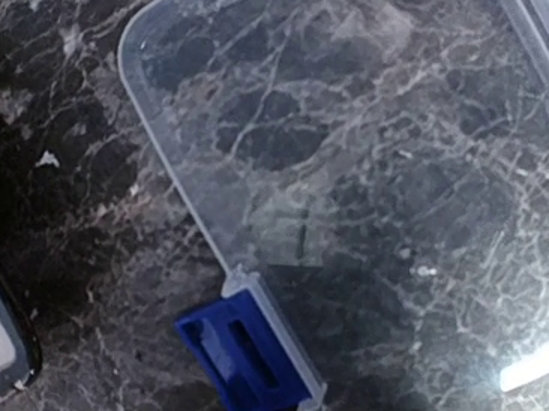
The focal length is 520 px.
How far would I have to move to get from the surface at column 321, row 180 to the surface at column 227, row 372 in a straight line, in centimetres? 4.2 centimetres or so.
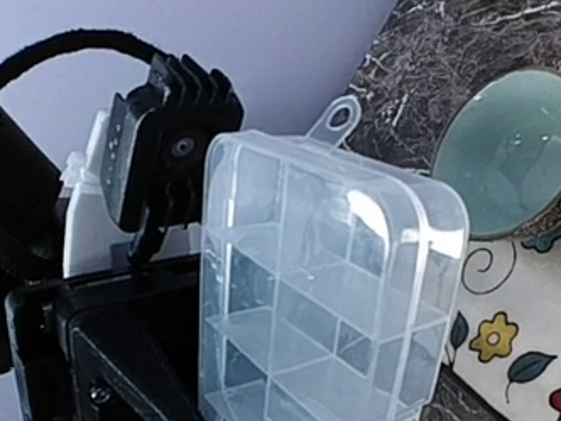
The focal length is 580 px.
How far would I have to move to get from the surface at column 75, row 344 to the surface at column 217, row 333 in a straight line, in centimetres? 5.6 centimetres or so.
